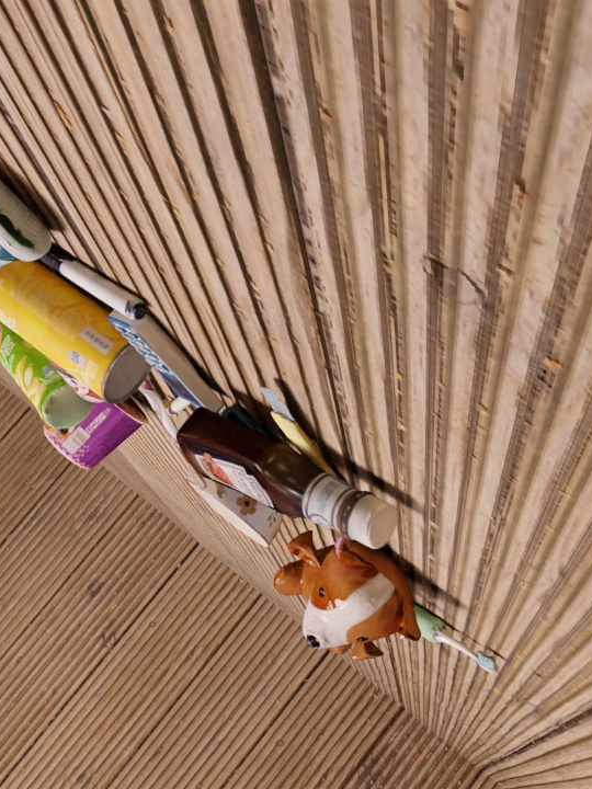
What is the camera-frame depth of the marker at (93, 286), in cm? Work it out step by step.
Edges: (46, 253), (144, 315)
Real span across the view ≈ 9.6 cm
Span in pixels = √((144 − 46)² + (315 − 253)²) = 116 px
Focal length ≈ 1010 px
Distance from the camera = focal length × real span / span in pixels = 1010 × 9.6 / 116 = 83.6 cm
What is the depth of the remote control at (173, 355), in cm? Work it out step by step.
Edges: (122, 315), (210, 410)
Real span across the view ≈ 11.1 cm
Span in pixels = √((210 − 122)² + (410 − 315)²) = 129 px
Distance from the camera = focal length × real span / span in pixels = 1010 × 11.1 / 129 = 86.9 cm
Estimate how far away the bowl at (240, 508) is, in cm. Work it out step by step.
Edges: (188, 481), (279, 527)
Real span across the view ≈ 10.9 cm
Span in pixels = √((279 − 188)² + (527 − 481)²) = 102 px
Distance from the camera = focal length × real span / span in pixels = 1010 × 10.9 / 102 = 107.9 cm
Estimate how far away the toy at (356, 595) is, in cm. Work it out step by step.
Edges: (273, 586), (410, 586)
Real span across the view ≈ 13.7 cm
Span in pixels = 410 − 273 = 137 px
Distance from the camera = focal length × real span / span in pixels = 1010 × 13.7 / 137 = 101.0 cm
